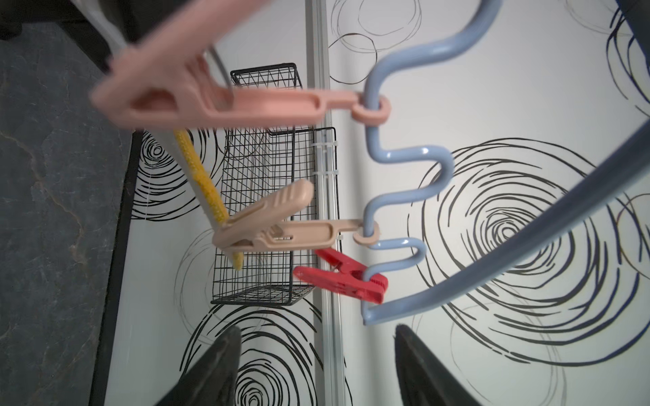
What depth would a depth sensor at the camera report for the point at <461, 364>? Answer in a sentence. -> That's 32.5 centimeters.
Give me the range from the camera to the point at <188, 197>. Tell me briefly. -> 48.1 centimeters.
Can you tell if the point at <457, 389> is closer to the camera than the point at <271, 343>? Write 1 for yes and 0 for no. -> 1
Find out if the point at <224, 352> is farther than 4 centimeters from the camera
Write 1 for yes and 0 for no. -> 1
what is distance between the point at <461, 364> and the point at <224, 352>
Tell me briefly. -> Roughly 38.5 centimeters in a straight line.
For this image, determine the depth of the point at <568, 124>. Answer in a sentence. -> It's about 36.7 centimeters away.
